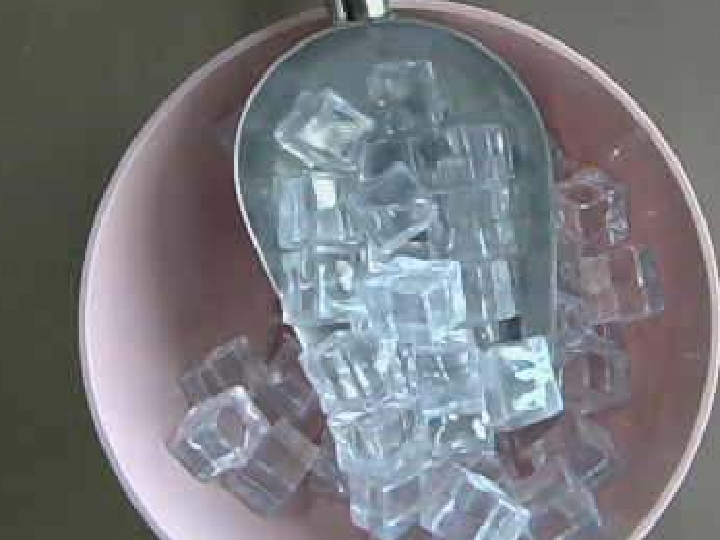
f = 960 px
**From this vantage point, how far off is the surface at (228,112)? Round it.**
~33 centimetres

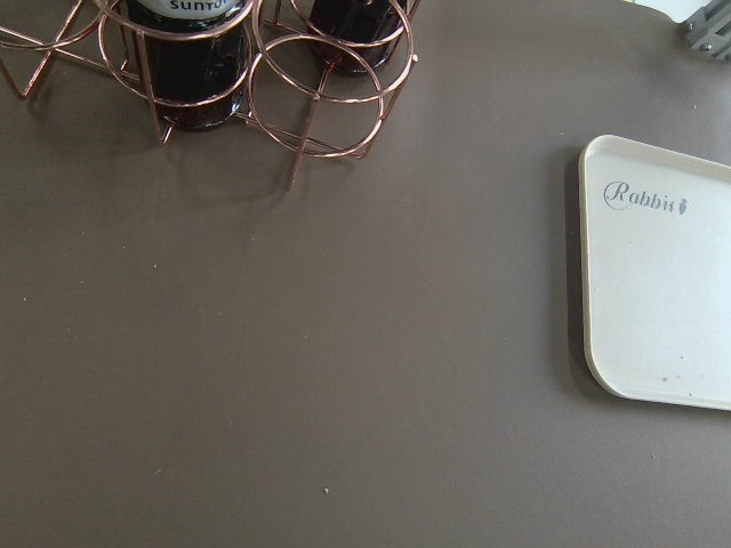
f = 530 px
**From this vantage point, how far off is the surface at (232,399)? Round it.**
~33 centimetres

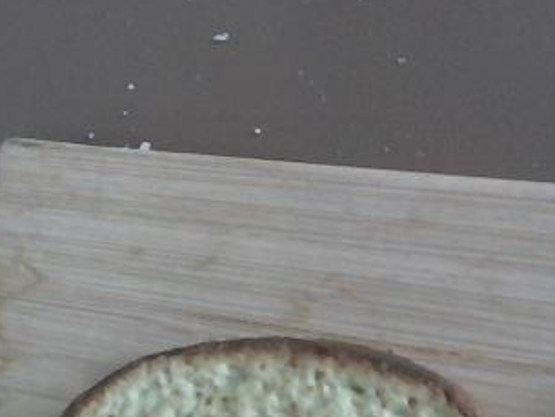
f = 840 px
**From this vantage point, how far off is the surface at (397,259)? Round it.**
~18 centimetres

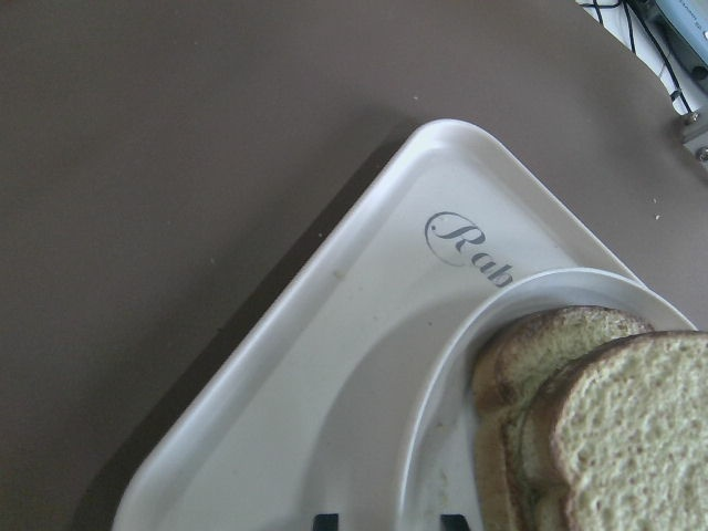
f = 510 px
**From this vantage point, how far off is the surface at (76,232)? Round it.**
~16 centimetres

